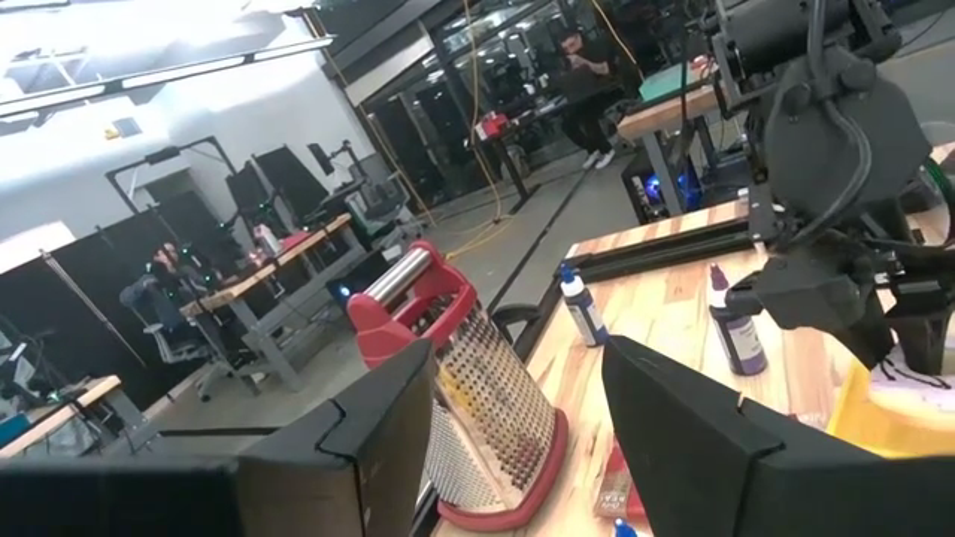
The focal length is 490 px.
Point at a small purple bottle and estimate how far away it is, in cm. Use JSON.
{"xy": [737, 355], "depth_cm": 47.3}
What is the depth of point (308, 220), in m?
4.38
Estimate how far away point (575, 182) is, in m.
5.02
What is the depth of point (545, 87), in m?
4.73
